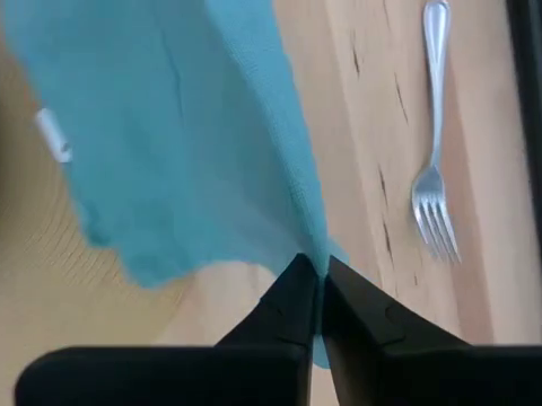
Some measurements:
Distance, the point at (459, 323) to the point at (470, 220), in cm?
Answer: 8.4
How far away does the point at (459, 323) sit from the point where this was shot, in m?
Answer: 0.290
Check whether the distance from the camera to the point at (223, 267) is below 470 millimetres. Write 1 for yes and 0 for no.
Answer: 1
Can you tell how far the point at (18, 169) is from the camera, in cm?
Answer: 23.1
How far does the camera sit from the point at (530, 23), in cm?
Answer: 26.2
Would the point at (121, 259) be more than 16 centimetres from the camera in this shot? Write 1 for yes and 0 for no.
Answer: 1
